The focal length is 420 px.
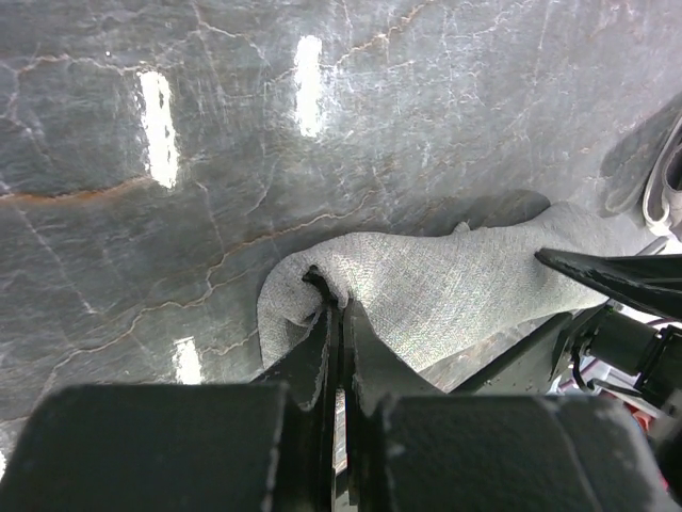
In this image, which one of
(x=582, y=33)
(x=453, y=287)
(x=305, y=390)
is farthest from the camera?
(x=582, y=33)

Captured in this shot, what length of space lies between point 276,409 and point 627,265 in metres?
0.195

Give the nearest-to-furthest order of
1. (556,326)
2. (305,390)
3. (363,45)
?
(305,390)
(363,45)
(556,326)

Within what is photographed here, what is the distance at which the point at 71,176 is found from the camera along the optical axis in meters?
0.095

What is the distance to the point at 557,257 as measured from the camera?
18.7 cm

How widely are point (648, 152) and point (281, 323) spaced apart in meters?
0.428

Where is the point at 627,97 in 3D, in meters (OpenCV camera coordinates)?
(0.210, -0.120, 0.310)

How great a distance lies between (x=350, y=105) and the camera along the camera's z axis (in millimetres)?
141

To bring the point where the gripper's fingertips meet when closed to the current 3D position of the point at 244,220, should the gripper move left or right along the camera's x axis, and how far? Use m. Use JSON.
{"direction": "left", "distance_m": 0.030}

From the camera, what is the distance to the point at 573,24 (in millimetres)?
217

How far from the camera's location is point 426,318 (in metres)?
0.168

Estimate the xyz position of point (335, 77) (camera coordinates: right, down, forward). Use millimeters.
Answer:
(-4, -57, 132)

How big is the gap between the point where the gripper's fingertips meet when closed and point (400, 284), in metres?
0.028

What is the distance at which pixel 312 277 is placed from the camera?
143mm

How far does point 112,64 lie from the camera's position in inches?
3.63

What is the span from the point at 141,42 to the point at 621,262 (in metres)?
0.197

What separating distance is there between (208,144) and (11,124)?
0.043 meters

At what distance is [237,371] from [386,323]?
0.058 m

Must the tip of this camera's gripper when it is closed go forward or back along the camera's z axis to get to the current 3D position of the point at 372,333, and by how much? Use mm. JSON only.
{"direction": "back", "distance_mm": 39}

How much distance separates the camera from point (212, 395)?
0.034m

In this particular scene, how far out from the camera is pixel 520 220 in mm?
269

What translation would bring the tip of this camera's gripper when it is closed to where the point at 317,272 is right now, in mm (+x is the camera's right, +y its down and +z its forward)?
(-9, -13, -7)

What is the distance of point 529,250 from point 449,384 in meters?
0.131

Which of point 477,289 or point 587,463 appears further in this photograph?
point 477,289

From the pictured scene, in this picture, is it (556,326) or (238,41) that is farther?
(556,326)

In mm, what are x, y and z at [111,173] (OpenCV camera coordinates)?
(-57, -20, 101)

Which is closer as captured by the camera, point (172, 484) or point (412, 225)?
point (172, 484)
